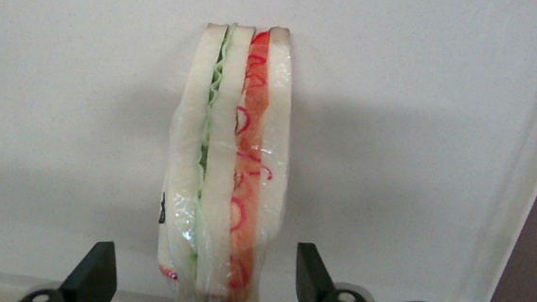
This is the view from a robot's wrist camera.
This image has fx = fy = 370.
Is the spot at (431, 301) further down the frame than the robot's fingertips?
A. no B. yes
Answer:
B.
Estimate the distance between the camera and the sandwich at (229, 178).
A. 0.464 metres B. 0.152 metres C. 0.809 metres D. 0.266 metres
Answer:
B.
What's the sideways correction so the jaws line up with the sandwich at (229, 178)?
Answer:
Right 0.009 metres
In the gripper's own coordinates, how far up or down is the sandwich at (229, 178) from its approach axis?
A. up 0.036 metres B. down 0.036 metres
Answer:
A.
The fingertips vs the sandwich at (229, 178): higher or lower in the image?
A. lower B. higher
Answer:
A.
